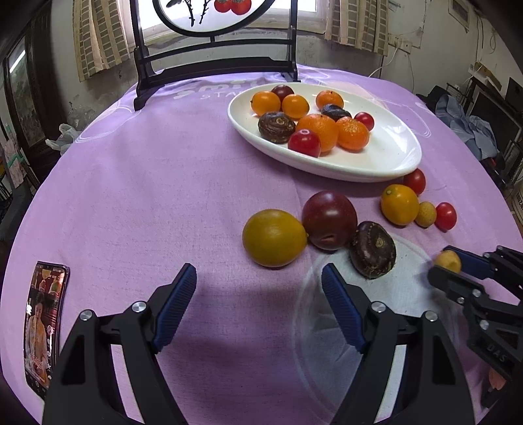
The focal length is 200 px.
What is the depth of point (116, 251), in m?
0.140
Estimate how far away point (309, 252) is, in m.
0.144
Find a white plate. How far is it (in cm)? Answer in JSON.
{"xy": [393, 151], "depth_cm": 21.5}
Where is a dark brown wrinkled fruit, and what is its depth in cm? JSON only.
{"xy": [371, 248], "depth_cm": 12.3}
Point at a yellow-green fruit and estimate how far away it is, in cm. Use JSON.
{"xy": [275, 238], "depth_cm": 11.9}
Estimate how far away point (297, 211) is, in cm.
16.5
